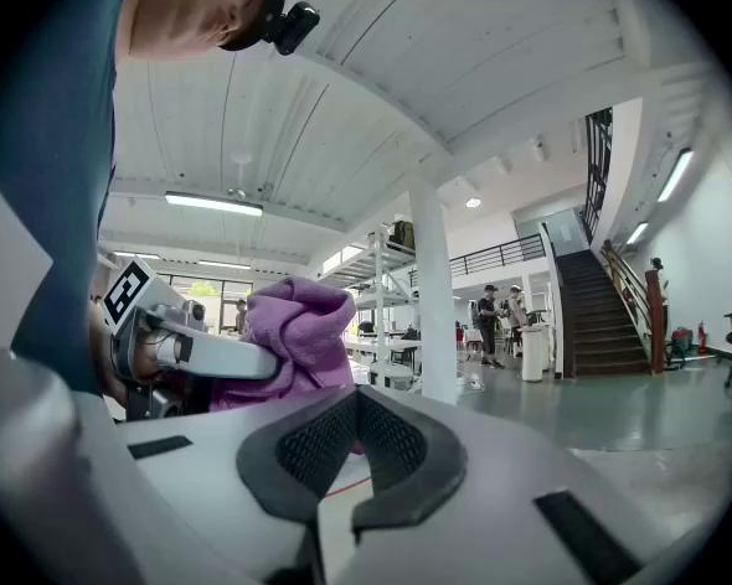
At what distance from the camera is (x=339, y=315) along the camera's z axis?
0.468ft

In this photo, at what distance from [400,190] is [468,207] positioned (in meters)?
6.459

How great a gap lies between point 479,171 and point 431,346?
663.7 cm

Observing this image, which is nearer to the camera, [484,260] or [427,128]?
[427,128]

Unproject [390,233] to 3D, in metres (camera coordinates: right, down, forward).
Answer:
(0.241, -0.588, 1.816)

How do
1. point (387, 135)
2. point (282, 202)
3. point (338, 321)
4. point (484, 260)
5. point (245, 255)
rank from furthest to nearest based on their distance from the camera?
point (484, 260) > point (245, 255) > point (282, 202) > point (387, 135) > point (338, 321)

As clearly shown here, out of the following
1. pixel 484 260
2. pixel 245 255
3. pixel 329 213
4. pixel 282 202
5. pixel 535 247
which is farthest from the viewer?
pixel 484 260

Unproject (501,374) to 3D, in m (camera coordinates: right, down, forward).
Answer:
(2.216, 1.334, 2.522)

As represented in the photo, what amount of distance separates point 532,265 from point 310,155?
7.084 metres

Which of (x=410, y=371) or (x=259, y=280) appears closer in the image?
(x=410, y=371)

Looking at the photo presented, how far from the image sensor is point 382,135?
1488 millimetres

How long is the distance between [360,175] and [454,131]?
1127 millimetres

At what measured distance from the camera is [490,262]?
646.8cm

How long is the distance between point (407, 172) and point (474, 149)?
792 mm

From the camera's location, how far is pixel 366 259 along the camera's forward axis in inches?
73.31

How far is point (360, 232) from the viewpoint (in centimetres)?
289.7

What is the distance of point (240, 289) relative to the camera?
5.386 metres

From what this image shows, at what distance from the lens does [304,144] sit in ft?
5.015

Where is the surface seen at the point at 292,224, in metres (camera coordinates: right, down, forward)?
(-1.294, -1.194, 3.071)

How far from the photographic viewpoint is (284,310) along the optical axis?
0.138 meters

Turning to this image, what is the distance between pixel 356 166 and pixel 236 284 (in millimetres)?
5461

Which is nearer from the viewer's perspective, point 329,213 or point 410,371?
point 410,371

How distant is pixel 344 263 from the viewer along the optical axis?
2.039 metres
